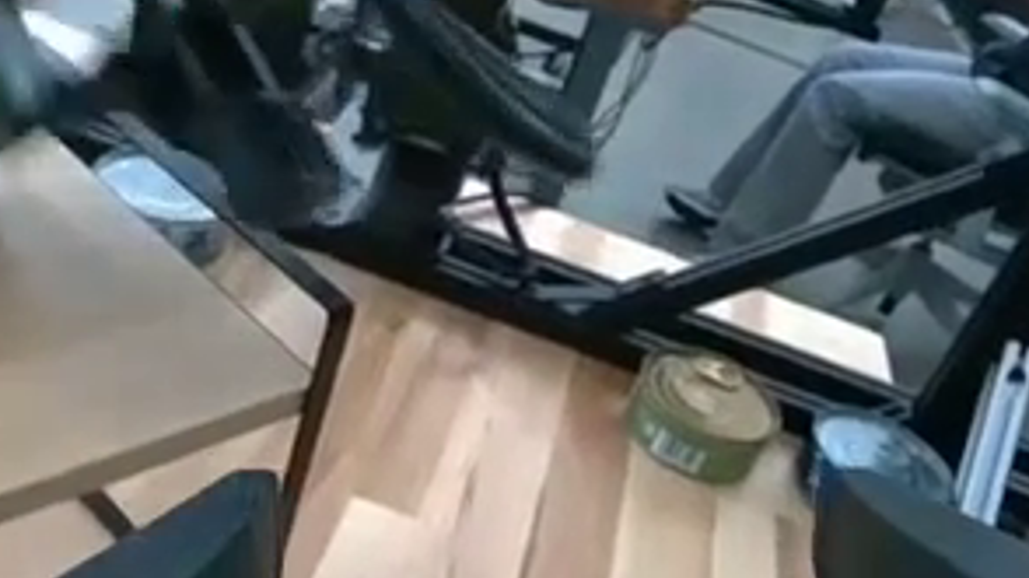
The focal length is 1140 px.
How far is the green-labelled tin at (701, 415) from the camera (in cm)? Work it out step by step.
Physical size ≈ 8.4 cm
Edges: (634, 382), (765, 447)
Size in the image = √((765 - 634)² + (447 - 382)²) = 146 px
Distance from the camera = focal length · physical size / size in the image = 1140 · 8.4 / 146 = 65.6 cm
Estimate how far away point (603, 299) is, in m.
0.722
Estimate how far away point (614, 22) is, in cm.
176.9
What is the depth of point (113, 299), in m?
0.374
